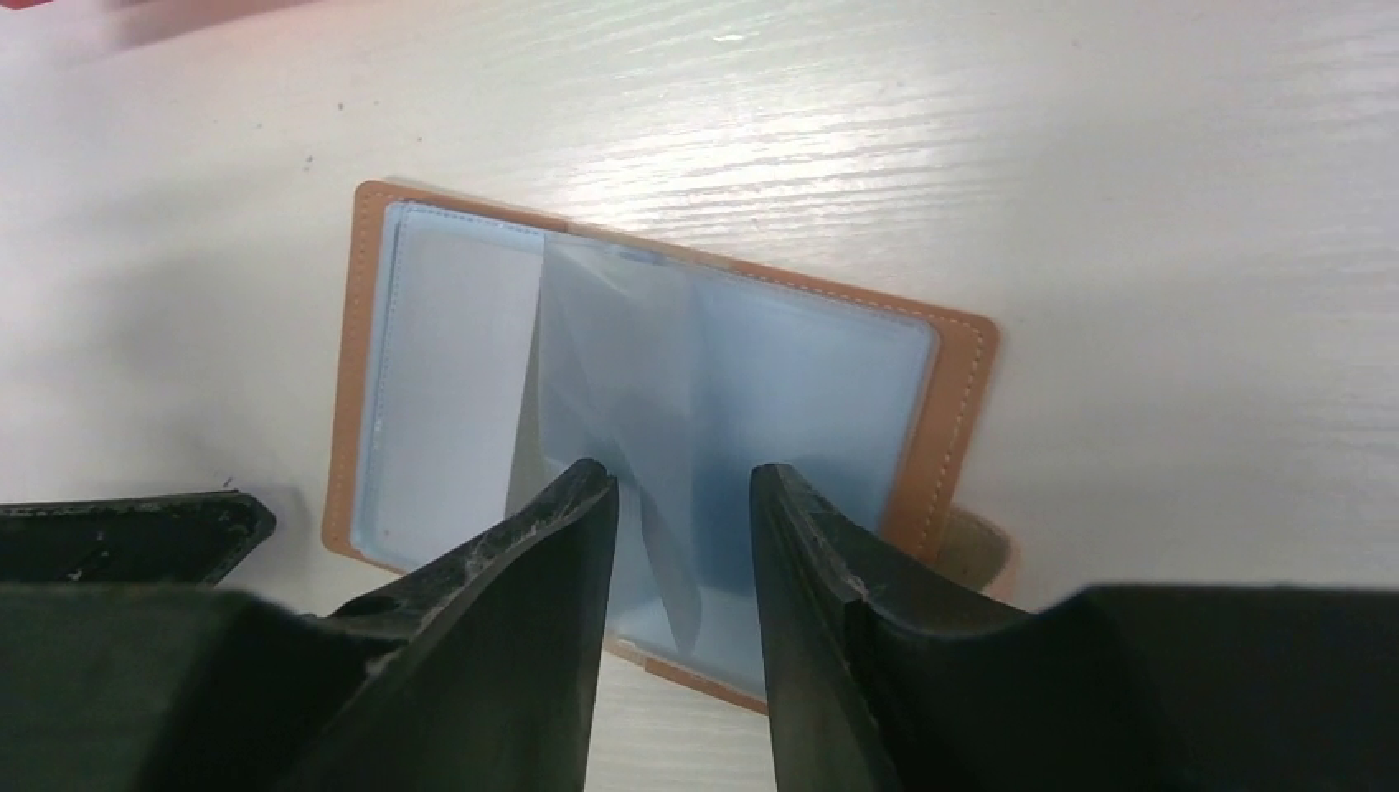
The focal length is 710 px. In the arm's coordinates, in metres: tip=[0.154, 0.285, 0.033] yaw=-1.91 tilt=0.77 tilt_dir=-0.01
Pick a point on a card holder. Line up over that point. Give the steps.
Card holder: pixel (792, 380)
Where the gripper would land: (705, 461)
Error right in the image ≈ 0.019 m
Error up in the image ≈ 0.019 m
Image right, in the arm's axes = (cos(yaw), sin(yaw)) = (cos(-1.91), sin(-1.91)) = (-0.333, -0.943)
Image up, in the arm's axes = (-sin(yaw), cos(yaw)) = (0.943, -0.333)
Move = error right × image right + error up × image up = 0.019 × (-0.333, -0.943) + 0.019 × (0.943, -0.333) = (0.012, -0.024) m
Target = tip + move = (0.154, 0.285) + (0.012, -0.024) = (0.166, 0.261) m
Length of the move = √(0.012² + (-0.024)²) = 0.027 m
Lined up to begin with (within 0.02 m)? 0.027 ≥ 0.02, so no
